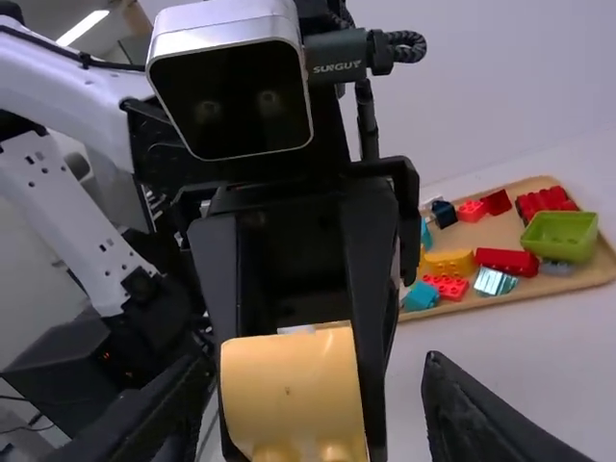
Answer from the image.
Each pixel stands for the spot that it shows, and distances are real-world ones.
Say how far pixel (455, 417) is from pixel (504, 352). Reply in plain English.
That's roughly 35.9 centimetres.
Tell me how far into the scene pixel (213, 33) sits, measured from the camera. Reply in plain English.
9.5 centimetres, roughly.
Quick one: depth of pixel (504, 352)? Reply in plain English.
38.0 centimetres or so.
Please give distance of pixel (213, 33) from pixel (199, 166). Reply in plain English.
Roughly 14.0 centimetres.
